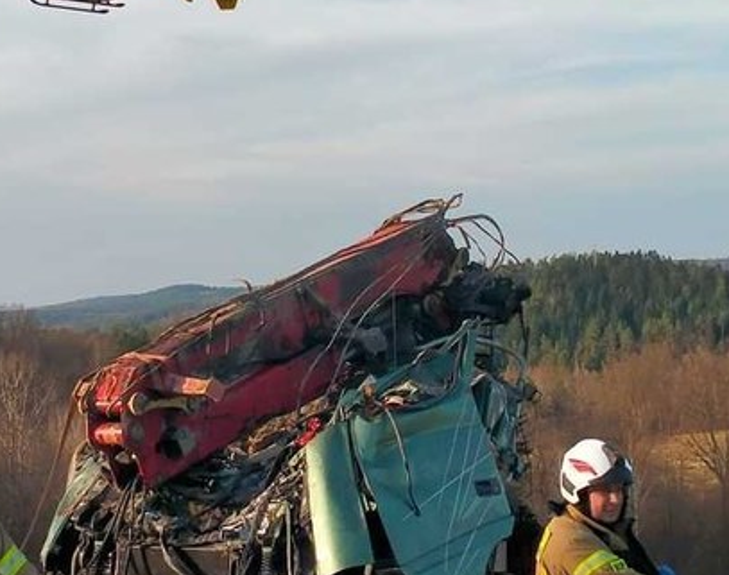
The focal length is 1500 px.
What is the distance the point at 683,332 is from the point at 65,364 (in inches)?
1058

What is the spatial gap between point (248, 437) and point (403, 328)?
1483 millimetres

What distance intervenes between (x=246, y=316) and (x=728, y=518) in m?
36.8

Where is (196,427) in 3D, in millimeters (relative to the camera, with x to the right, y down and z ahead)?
(-1069, 887, 9431)

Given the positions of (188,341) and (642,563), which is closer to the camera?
(642,563)

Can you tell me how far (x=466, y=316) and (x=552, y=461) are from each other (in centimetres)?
3040

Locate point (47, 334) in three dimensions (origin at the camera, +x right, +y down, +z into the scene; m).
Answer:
(-12.96, 1.90, 60.65)

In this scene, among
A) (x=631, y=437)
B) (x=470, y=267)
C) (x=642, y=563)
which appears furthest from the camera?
(x=631, y=437)

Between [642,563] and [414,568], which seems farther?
[414,568]

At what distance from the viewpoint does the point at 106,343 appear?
57117 mm

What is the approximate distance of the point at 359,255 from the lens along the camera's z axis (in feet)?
34.2

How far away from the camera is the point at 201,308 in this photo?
1025 centimetres

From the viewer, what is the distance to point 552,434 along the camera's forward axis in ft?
156

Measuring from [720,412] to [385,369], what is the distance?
46.4 metres

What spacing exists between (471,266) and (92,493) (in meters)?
3.23

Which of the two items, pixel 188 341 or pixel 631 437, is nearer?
pixel 188 341

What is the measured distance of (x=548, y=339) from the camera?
67.6 metres

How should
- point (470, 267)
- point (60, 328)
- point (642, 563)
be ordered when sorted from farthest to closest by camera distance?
1. point (60, 328)
2. point (470, 267)
3. point (642, 563)

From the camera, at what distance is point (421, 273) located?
35.1 ft

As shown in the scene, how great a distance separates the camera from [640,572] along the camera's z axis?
18.0 ft

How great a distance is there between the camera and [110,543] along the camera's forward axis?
9400 mm

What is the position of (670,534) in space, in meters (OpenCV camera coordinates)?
(8.82, 7.14, 43.27)

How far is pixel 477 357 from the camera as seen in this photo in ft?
34.1
